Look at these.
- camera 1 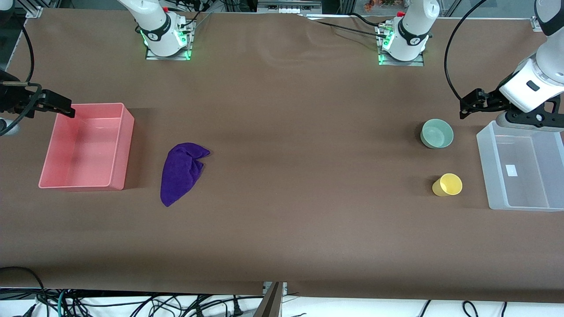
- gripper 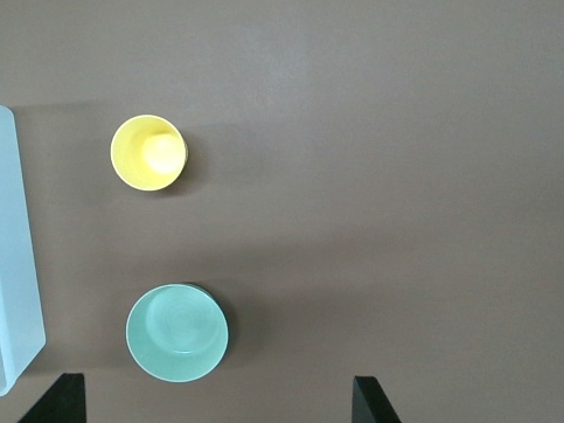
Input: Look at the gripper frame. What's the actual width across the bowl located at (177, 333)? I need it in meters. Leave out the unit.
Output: 0.128
